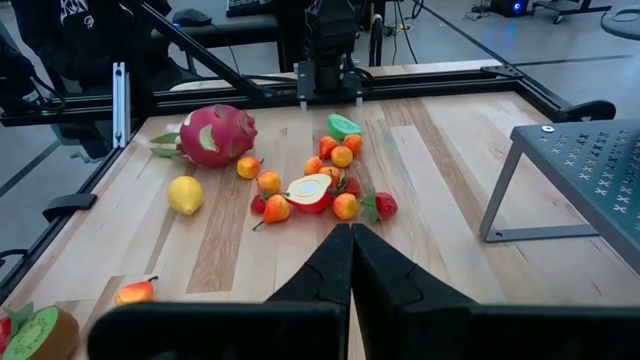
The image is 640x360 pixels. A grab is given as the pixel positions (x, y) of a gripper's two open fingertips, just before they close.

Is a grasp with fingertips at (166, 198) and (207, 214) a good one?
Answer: Yes

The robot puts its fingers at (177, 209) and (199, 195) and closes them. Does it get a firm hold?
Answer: No

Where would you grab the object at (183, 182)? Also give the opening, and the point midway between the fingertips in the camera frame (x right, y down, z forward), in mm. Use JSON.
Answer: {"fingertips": [[163, 212], [213, 194]], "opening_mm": 64, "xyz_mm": [-168, 28, 415]}

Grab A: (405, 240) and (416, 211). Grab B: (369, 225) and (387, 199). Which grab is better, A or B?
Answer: B

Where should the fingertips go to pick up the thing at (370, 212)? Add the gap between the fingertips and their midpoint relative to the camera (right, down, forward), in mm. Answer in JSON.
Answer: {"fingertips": [[361, 196], [398, 227]], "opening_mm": 67, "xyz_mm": [70, 36, 390]}

